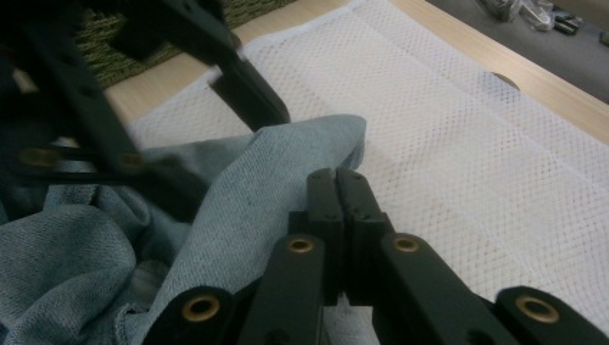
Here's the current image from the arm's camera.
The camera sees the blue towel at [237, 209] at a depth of 9.5 centimetres.
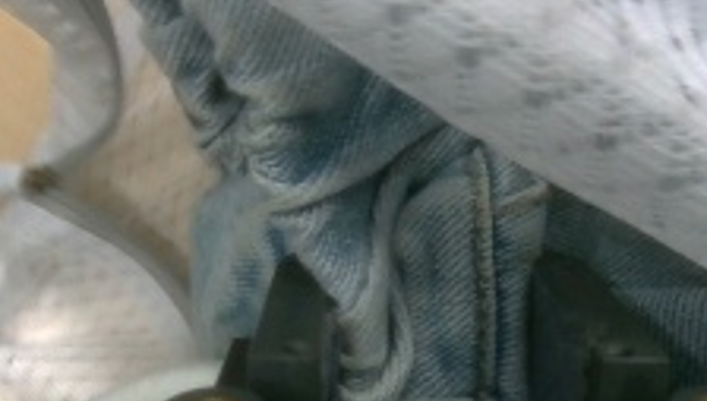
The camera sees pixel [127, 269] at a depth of 18.1 centimetres.
